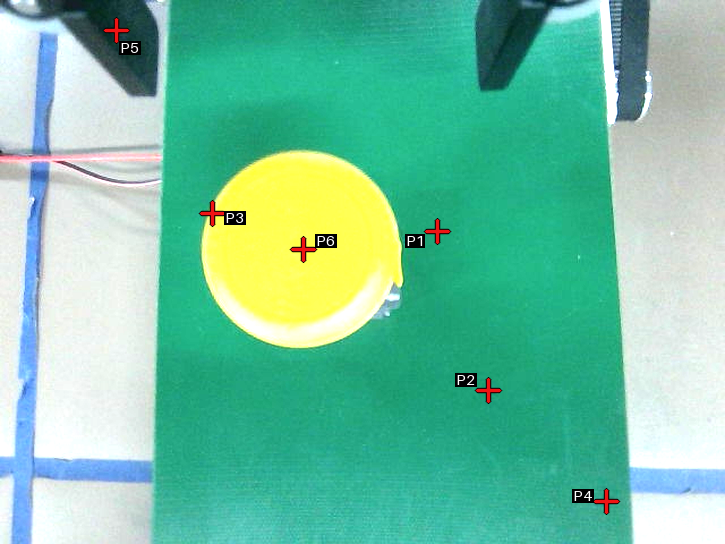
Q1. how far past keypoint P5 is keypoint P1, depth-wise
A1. 2.0 in

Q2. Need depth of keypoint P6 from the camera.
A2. 5.3 in

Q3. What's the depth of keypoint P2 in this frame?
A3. 6.5 in

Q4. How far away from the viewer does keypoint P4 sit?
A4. 6.2 in

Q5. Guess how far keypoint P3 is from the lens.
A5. 5.7 in

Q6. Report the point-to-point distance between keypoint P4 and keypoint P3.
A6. 5.6 in

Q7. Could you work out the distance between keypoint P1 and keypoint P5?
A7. 4.1 in

